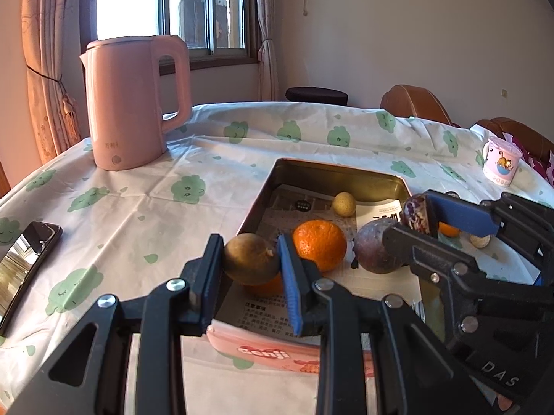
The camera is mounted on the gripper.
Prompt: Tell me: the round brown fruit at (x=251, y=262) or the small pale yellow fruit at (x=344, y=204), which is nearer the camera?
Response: The round brown fruit, by the look of it.

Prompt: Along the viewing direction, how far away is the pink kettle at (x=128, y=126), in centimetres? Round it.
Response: Somewhere near 32 centimetres.

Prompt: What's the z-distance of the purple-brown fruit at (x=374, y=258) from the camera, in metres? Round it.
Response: About 0.15 metres from the camera.

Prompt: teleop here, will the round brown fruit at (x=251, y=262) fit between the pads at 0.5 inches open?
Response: no

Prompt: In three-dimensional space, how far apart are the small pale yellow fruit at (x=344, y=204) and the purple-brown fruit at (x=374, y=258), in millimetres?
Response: roughly 82 millimetres

